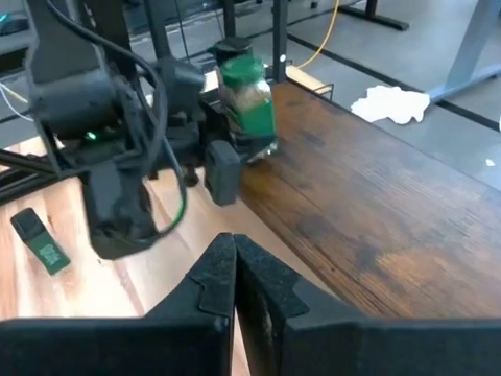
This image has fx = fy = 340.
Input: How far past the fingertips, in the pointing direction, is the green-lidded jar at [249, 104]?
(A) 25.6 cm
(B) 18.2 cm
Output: (A) 25.6 cm
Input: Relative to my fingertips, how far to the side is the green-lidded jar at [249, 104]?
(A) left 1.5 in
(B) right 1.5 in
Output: (B) right 1.5 in
